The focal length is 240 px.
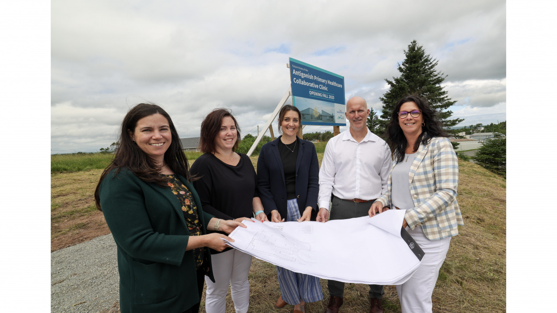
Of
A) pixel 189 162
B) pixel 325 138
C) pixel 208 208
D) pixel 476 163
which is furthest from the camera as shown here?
pixel 325 138

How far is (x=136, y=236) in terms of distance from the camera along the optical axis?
50.4 inches

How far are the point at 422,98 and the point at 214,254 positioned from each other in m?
2.22

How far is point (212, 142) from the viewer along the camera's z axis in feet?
6.95

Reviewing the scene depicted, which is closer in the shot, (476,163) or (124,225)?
(124,225)

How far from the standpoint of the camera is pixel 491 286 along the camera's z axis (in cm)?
322

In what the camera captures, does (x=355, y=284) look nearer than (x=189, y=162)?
Yes

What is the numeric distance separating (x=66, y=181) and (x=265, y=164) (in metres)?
10.1

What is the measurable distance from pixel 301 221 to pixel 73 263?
401 centimetres

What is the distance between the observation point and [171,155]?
173 cm

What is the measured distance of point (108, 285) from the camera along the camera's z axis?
10.7 feet

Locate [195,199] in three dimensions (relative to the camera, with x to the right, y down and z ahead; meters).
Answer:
(-0.58, 0.30, 1.69)

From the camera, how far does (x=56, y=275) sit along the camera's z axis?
3.56 meters

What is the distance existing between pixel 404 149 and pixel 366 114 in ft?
2.26

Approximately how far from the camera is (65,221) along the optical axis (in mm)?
5777

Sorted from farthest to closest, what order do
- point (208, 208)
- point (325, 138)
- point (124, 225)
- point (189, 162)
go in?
point (325, 138) > point (189, 162) > point (208, 208) > point (124, 225)

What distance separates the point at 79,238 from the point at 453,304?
6417mm

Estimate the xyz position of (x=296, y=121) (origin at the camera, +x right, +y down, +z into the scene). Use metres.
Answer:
(0.21, -0.39, 2.72)

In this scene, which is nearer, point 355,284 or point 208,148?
point 208,148

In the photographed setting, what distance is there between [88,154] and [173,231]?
16.2 meters

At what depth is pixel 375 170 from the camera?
2543 mm

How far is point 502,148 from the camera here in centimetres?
1395

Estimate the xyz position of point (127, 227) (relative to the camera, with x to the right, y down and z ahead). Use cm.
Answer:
(-80, 37, 128)
